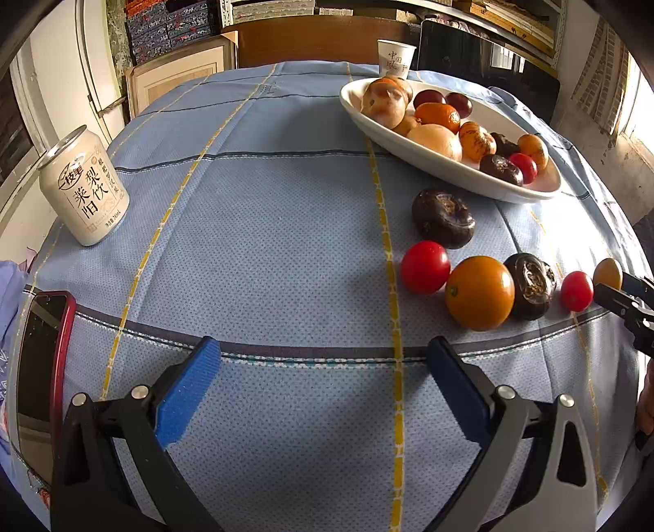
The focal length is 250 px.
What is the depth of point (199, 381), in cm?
8.6
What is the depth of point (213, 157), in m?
0.201
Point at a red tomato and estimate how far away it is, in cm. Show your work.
Location: (425, 263)
Edges: (425, 240), (425, 294)
Span in pixels = 294 - 240 = 54 px
Actual span ≈ 2.7 cm
Depth = focal length · actual span / span in pixels = 250 · 2.7 / 54 = 12.5 cm
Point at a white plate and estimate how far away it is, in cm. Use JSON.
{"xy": [464, 174], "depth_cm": 14.0}
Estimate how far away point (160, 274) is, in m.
0.135
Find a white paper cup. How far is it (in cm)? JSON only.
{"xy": [389, 59], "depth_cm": 32.4}
